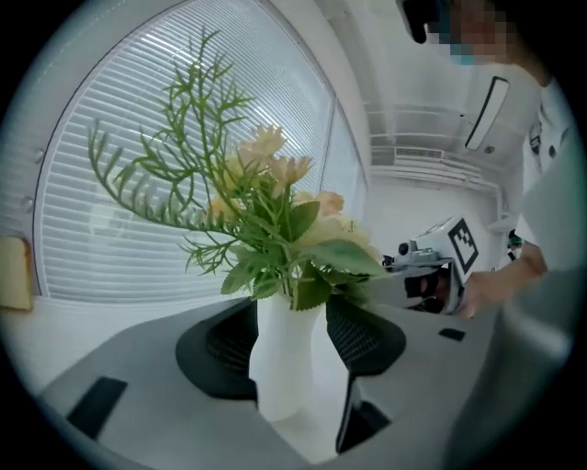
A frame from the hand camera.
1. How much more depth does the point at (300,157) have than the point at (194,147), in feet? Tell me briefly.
Around 1.2 feet, I think.
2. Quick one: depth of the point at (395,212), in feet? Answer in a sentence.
That's 8.2 feet.
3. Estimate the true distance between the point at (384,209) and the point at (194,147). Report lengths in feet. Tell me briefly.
Best guess: 10.5 feet.
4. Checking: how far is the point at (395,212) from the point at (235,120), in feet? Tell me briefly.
Around 10.3 feet, point to point.
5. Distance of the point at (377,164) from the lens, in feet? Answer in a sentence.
It's roughly 8.5 feet from the lens.
